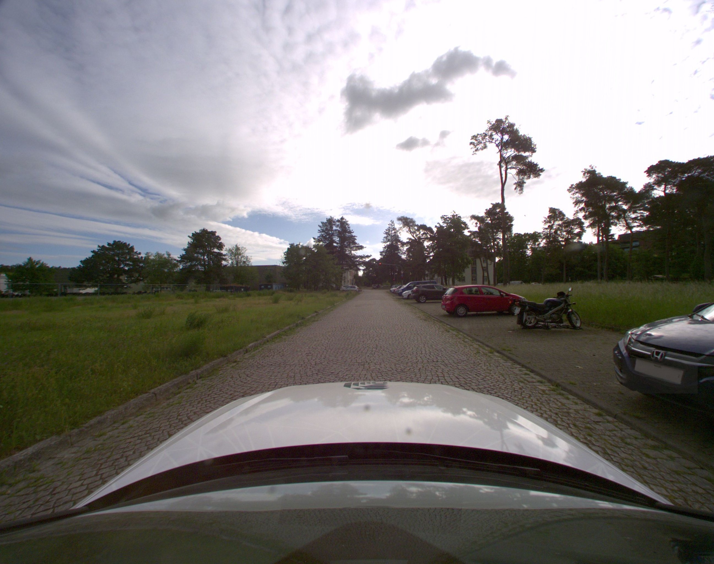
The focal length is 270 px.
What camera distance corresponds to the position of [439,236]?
5732 cm

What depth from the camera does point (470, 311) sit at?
12447mm

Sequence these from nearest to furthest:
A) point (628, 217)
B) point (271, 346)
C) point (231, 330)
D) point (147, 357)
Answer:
point (147, 357) → point (271, 346) → point (231, 330) → point (628, 217)

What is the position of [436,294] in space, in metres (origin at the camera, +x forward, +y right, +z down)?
(22.67, 6.33, 1.16)

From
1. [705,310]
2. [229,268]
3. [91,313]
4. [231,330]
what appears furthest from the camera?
[229,268]

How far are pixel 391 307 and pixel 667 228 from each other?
5649 centimetres

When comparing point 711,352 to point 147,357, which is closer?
point 711,352

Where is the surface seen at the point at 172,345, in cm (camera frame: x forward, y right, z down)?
(542, -386, 130)

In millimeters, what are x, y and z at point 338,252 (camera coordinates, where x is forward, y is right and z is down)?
(74789, -6460, -7705)

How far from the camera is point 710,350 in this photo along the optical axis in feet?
8.55

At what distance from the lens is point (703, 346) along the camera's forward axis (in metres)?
2.66

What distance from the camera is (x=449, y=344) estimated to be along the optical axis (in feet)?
22.3

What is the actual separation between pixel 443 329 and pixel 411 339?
2534 mm

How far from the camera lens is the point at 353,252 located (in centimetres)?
7955

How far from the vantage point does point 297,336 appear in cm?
863

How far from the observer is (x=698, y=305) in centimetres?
371

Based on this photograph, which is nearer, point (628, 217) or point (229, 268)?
point (628, 217)

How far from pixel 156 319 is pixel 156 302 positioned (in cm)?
1825

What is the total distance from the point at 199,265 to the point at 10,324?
68156 millimetres

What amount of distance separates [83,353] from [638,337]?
9481 mm

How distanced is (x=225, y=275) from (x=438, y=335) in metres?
82.4

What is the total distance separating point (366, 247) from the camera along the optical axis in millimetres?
77409

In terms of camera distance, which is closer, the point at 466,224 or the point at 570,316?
the point at 570,316
